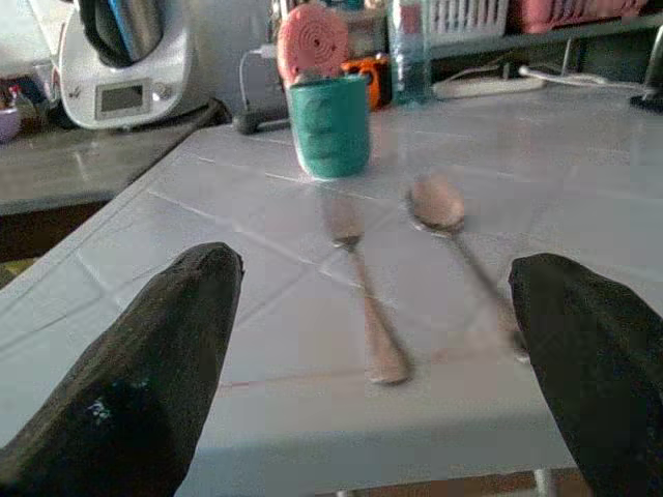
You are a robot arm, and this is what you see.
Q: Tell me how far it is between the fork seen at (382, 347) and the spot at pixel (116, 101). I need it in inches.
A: Approx. 34 in.
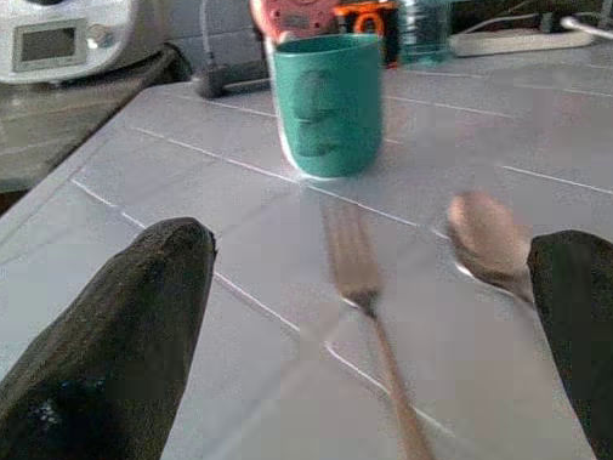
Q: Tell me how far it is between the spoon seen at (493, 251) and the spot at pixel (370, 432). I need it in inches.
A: Approx. 4 in.
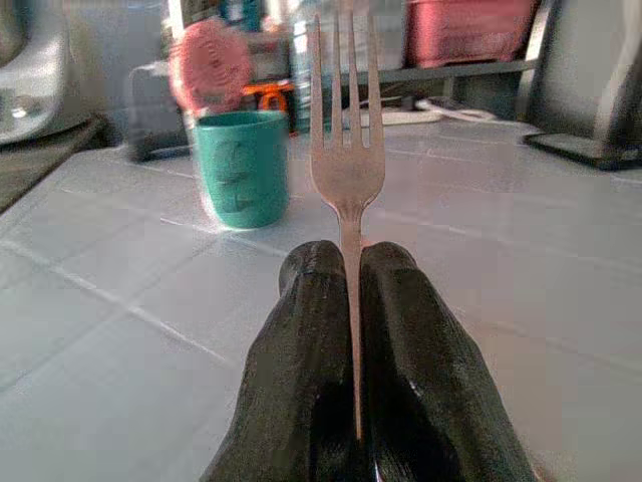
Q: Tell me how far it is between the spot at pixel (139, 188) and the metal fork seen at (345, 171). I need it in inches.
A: Approx. 16 in.
